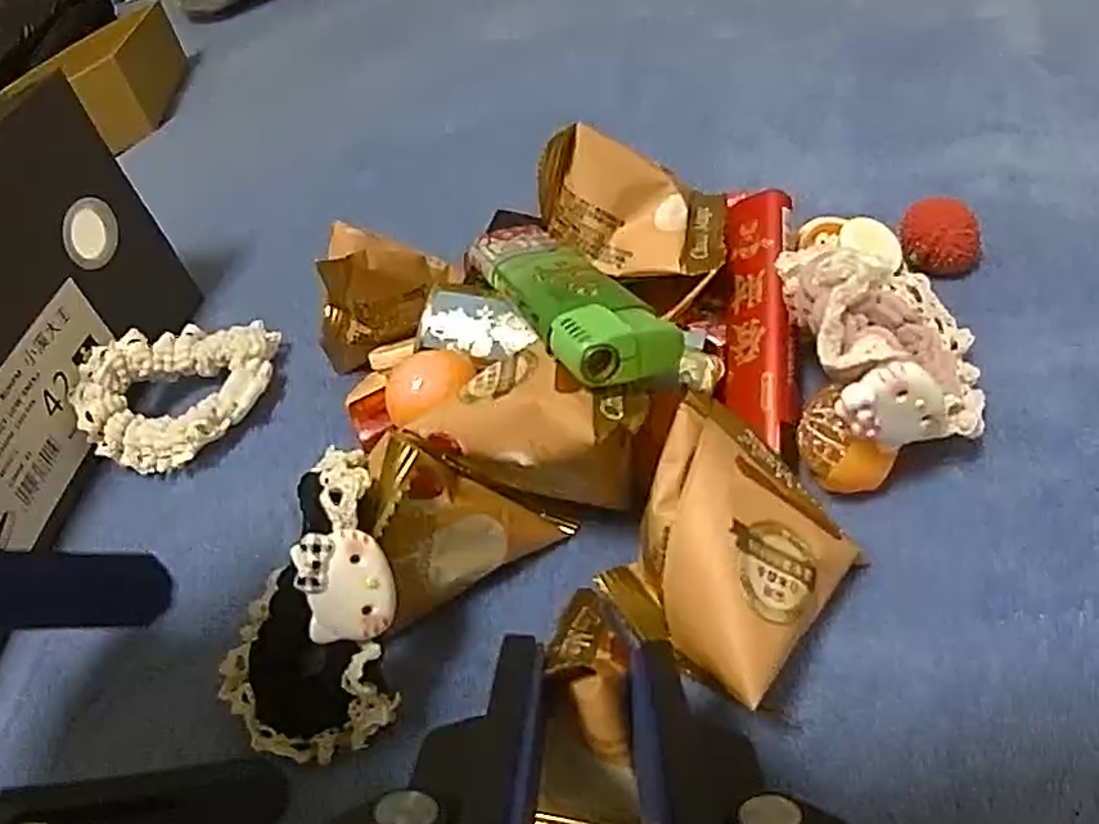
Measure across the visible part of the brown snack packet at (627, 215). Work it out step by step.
Actual size ≈ 5.4 cm
Edges: (539, 168), (719, 264)
Size in the image = √((719 − 539)² + (264 − 168)²) = 204 px
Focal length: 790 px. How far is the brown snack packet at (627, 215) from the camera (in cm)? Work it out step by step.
Depth = focal length × actual size / size in the image = 790 × 5.4 / 204 = 20.9 cm
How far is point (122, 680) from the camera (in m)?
0.195
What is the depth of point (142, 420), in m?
0.242
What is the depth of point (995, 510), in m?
0.157
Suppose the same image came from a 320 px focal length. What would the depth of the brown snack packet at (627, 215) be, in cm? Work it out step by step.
Depth = focal length × actual size / size in the image = 320 × 5.4 / 204 = 8.5 cm
